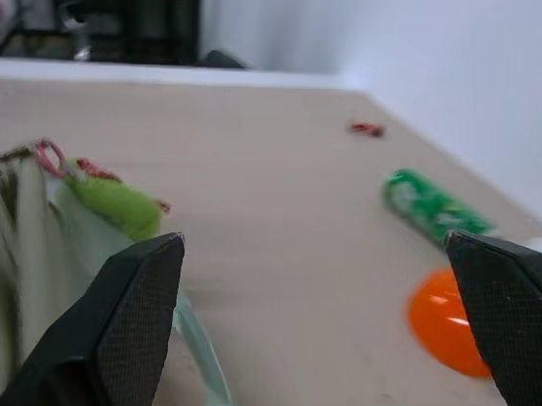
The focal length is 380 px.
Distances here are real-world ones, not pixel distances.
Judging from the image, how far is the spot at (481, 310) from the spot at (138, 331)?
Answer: 0.074 m.
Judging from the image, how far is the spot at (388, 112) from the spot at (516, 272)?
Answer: 0.834 m.
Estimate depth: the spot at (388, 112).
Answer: 0.848 m.
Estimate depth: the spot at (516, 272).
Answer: 0.073 m.
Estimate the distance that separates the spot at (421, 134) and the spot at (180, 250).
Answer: 0.762 m.
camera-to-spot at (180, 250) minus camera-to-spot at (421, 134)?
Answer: -0.669 m.
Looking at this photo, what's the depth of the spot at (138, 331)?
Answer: 0.071 m.
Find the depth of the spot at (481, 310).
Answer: 0.085 m.
